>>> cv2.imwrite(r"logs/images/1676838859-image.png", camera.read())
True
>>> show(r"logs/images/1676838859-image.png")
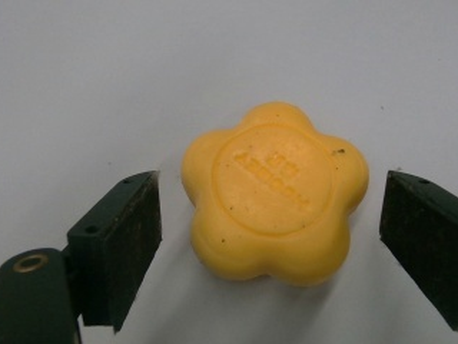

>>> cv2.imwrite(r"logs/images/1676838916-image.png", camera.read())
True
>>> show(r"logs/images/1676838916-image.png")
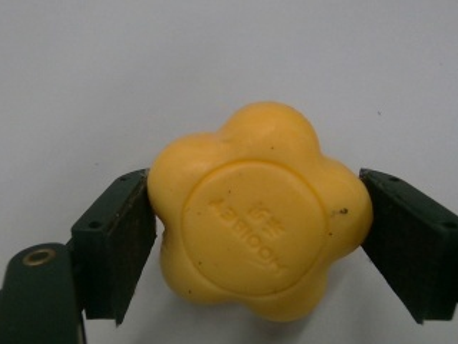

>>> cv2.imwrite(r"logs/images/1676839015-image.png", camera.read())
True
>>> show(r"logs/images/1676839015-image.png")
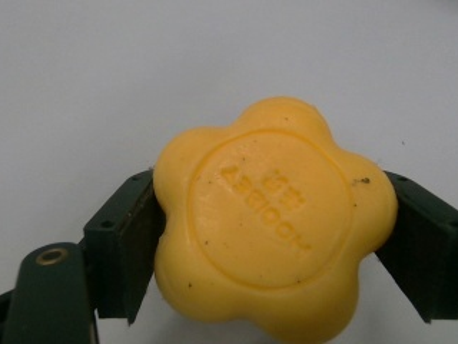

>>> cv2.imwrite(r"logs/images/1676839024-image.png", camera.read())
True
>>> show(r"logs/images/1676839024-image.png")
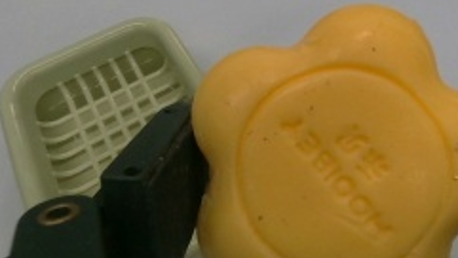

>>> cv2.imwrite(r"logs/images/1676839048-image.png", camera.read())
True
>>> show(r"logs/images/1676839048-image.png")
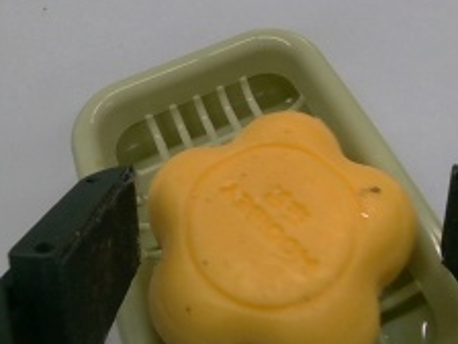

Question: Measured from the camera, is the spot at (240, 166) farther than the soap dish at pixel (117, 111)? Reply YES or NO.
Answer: NO

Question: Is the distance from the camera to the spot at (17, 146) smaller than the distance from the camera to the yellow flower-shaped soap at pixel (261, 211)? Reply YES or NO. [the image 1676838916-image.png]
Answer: NO

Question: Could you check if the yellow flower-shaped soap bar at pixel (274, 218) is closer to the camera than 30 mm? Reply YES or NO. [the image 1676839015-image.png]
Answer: NO

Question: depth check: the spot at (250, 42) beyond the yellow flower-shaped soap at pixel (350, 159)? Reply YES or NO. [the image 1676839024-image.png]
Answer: YES

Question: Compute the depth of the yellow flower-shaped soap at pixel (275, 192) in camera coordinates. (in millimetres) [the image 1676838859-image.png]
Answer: 97

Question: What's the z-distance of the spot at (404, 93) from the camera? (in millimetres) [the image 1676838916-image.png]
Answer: 146

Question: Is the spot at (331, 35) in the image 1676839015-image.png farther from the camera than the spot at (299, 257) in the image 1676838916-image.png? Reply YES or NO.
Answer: YES

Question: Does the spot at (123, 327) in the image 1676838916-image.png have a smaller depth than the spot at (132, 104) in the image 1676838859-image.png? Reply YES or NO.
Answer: YES

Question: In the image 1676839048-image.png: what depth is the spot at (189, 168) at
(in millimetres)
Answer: 106

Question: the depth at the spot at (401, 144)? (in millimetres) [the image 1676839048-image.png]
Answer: 160

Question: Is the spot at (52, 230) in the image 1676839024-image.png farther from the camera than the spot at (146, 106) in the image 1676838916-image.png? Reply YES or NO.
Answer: NO

